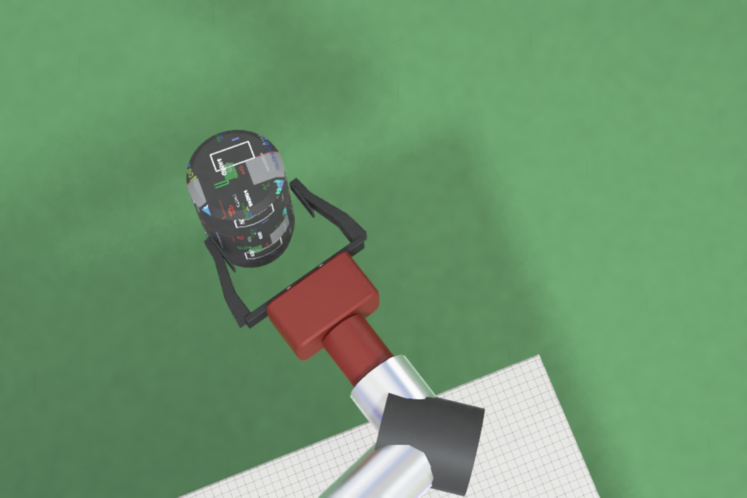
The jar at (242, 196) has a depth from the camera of 118.8 cm.
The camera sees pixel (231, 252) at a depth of 126.7 cm.
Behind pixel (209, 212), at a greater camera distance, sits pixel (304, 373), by 85.4 cm.
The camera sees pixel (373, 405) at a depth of 117.3 cm.
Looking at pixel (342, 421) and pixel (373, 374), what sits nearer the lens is pixel (373, 374).
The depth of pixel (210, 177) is 119.5 cm.
